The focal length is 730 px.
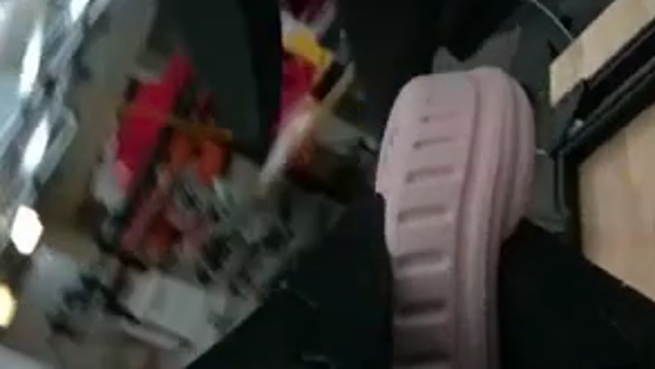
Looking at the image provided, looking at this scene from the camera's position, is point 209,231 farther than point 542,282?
Yes

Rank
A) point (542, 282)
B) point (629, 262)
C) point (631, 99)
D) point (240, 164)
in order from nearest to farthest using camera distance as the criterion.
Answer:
1. point (542, 282)
2. point (629, 262)
3. point (631, 99)
4. point (240, 164)

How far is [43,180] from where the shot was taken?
5.105 metres

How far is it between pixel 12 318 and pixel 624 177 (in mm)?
5257

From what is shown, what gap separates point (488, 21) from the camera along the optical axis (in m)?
2.634

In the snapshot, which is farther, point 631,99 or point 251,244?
point 251,244

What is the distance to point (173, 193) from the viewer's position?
10.254ft

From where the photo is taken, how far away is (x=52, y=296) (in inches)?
206.00

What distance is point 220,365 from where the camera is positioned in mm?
59

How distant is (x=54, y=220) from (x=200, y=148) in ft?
8.504

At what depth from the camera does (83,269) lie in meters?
5.242

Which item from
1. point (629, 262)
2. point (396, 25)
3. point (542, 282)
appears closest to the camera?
point (542, 282)

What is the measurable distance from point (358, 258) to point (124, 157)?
313.7cm

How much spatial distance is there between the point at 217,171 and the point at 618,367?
302.2 cm

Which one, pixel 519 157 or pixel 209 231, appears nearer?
pixel 519 157

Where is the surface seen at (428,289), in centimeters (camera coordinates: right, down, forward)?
(1.1, 1.2, 8.3)

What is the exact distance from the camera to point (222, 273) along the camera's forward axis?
3419 mm

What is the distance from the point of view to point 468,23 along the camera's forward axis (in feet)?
8.847

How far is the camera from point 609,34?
2.444 ft

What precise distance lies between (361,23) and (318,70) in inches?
102.19

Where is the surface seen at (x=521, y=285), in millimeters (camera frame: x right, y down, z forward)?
(21, 10, 77)

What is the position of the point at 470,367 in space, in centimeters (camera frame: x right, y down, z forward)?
(1.6, 2.0, 8.0)
